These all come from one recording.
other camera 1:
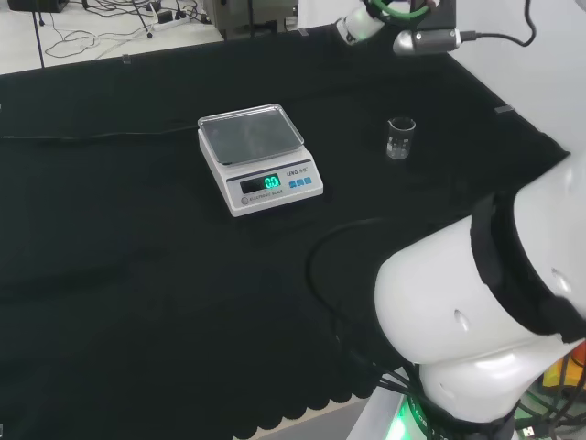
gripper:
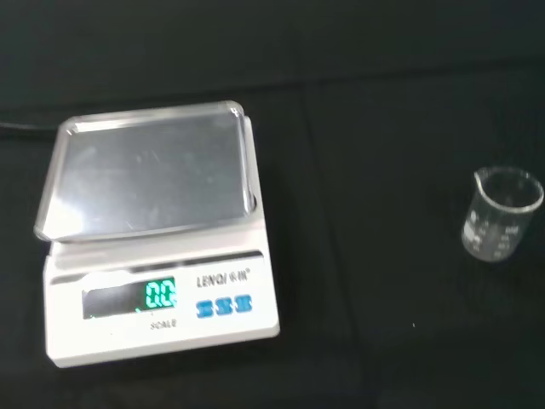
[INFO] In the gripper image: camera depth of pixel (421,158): 57.9 cm.
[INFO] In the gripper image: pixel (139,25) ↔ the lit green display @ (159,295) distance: 50.5 cm.
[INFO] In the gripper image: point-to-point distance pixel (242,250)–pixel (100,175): 15.2 cm.
